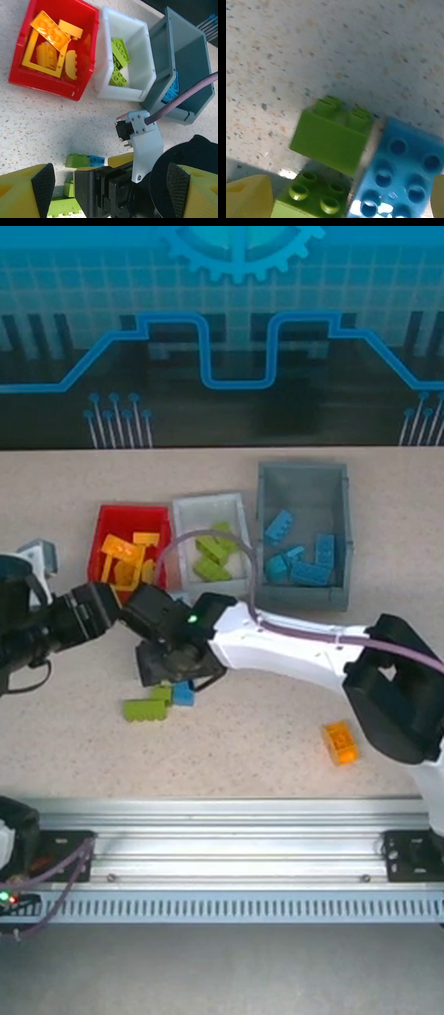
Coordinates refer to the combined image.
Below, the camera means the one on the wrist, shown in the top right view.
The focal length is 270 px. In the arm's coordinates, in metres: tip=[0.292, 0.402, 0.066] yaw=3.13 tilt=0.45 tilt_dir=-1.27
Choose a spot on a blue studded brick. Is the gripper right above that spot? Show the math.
Blue studded brick: pixel (397, 188)
Going straight down, the gripper lands at: (357, 168)
Offset right in the image: about 0.017 m
Offset up in the image: about -0.013 m
Image right, in the arm's axes = (cos(yaw), sin(yaw)) = (cos(3.13), sin(3.13)) = (-1.000, 0.012)
Image up, in the arm's axes = (-sin(yaw), cos(yaw)) = (-0.012, -1.000)
Move = offset right * image right + offset up * image up = 0.017 * (-1.000, 0.012) + (-0.013) * (-0.012, -1.000) = (-0.017, 0.013) m
Goal = tip + move = (0.292, 0.402) + (-0.017, 0.013) = (0.275, 0.415) m
Distance to move = sqrt((-0.017)^2 + 0.013^2) = 0.021 m
Lined up (within 0.02 m)? 0.021 >= 0.02, so no
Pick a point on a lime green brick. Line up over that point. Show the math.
Lime green brick: pixel (306, 209)
Going straight down, the gripper lands at: (357, 168)
Offset right in the image: about -0.024 m
Offset up in the image: about -0.021 m
Image right, in the arm's axes = (cos(yaw), sin(yaw)) = (cos(3.13), sin(3.13)) = (-1.000, 0.012)
Image up, in the arm's axes = (-sin(yaw), cos(yaw)) = (-0.012, -1.000)
Move = offset right * image right + offset up * image up = -0.024 * (-1.000, 0.012) + (-0.021) * (-0.012, -1.000) = (0.024, 0.021) m
Goal = tip + move = (0.292, 0.402) + (0.024, 0.021) = (0.316, 0.423) m
Distance to move = sqrt(0.024^2 + 0.021^2) = 0.032 m
Already lined up (within 0.02 m)? 0.032 >= 0.02, so no
